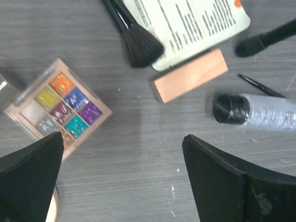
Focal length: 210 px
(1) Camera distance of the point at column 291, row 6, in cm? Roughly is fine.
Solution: Roughly 24 cm
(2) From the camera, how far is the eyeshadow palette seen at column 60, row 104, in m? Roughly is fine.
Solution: Roughly 0.19 m
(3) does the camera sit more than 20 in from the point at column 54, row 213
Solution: No
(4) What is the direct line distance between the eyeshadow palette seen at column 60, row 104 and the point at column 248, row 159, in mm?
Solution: Roughly 216 mm
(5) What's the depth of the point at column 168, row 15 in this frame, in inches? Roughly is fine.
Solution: Roughly 8 in
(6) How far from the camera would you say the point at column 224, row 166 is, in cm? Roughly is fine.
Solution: Roughly 9 cm
